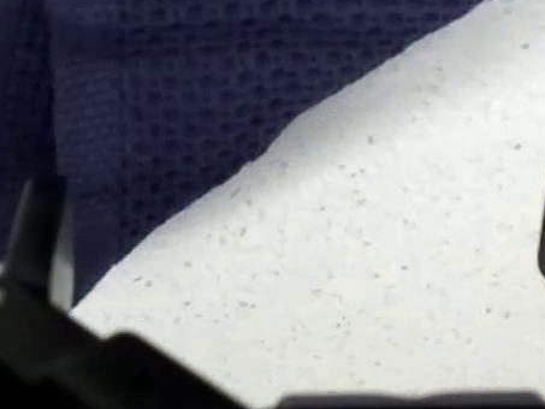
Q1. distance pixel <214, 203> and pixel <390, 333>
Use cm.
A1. approx. 10.2 cm

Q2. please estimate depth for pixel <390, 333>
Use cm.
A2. approx. 31.7 cm

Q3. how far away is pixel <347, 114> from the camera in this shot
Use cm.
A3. approx. 23.1 cm

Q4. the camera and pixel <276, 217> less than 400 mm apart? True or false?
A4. true

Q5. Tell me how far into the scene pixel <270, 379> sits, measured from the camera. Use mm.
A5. approx. 320 mm

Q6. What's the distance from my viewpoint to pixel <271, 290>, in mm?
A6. approx. 281 mm

